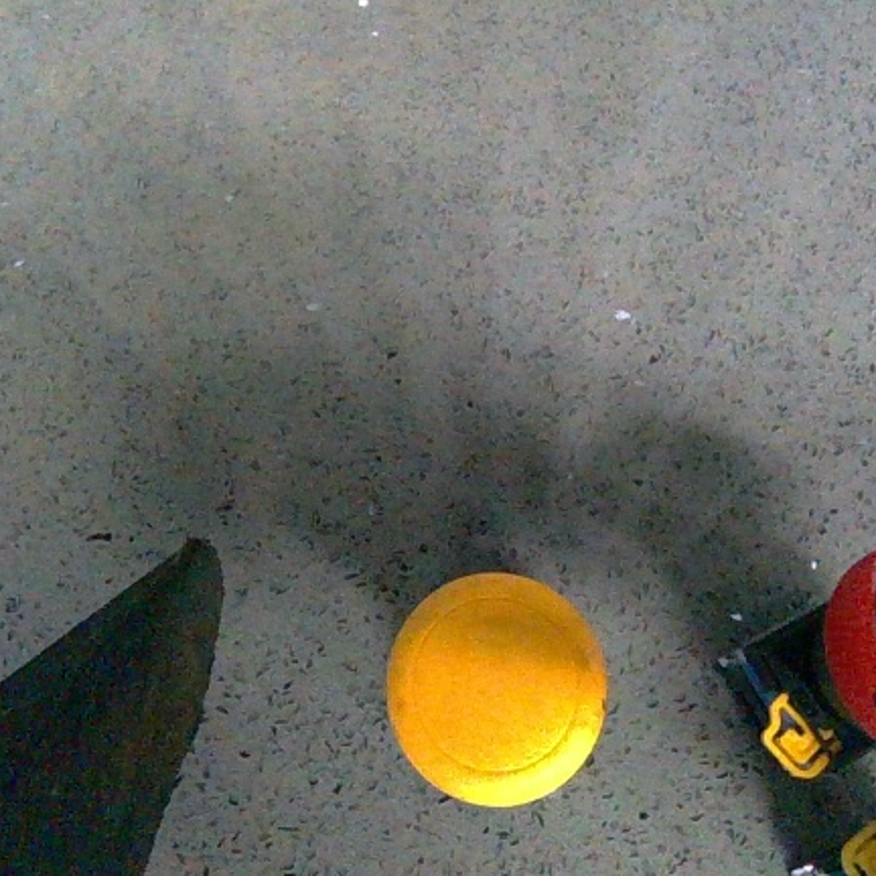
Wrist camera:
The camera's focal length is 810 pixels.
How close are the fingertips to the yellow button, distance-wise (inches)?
1.6 inches

